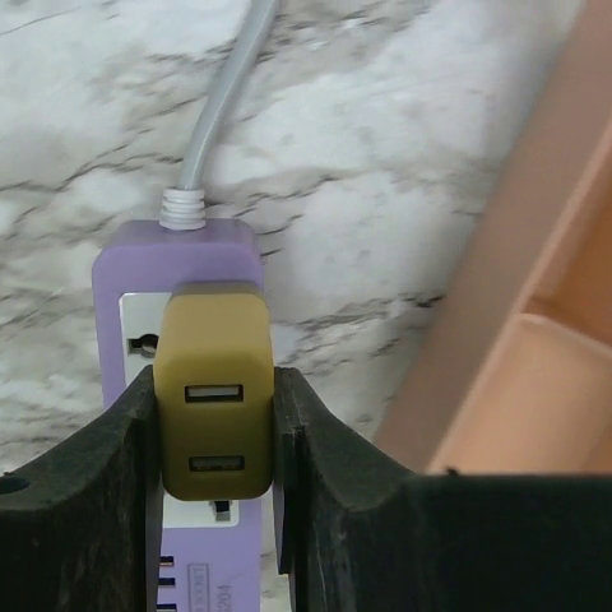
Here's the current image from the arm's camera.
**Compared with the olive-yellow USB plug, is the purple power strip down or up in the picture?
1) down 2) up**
2

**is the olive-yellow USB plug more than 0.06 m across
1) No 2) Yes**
1

